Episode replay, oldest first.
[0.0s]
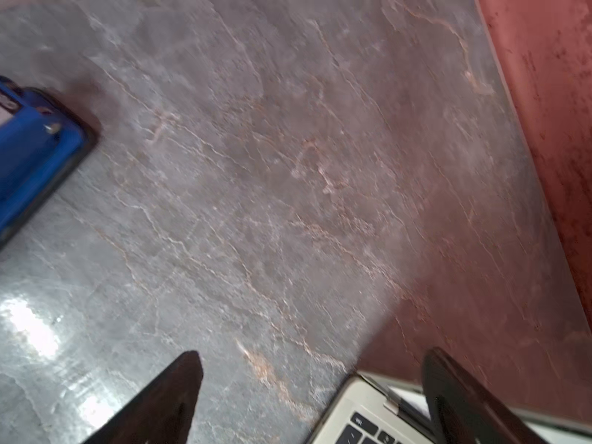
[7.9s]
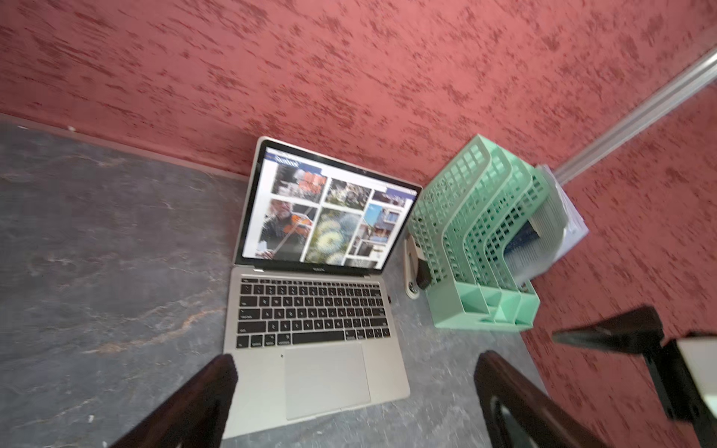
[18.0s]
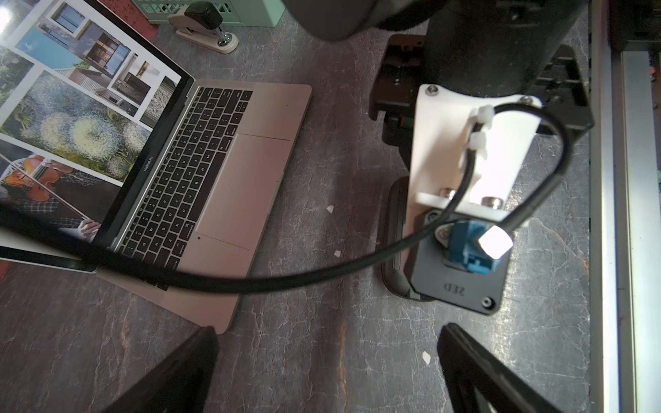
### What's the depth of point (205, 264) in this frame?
About 27.1 cm

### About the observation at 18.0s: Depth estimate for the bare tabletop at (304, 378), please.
About 21.6 cm

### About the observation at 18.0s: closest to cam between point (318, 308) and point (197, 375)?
Point (197, 375)

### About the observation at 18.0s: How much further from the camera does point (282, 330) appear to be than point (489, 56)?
About 14.0 cm

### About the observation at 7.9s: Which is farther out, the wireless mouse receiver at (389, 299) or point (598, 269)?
Point (598, 269)

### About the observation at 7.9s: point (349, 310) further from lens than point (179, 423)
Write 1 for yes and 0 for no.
1

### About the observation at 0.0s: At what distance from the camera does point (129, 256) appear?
About 15.1 cm

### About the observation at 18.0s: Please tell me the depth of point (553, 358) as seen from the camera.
About 18.1 cm

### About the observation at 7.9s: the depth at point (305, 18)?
About 36.9 cm

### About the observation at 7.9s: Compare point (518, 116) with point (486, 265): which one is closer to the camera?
Point (518, 116)

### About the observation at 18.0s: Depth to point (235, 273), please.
About 25.8 cm

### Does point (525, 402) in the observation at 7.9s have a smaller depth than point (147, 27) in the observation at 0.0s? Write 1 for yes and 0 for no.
1

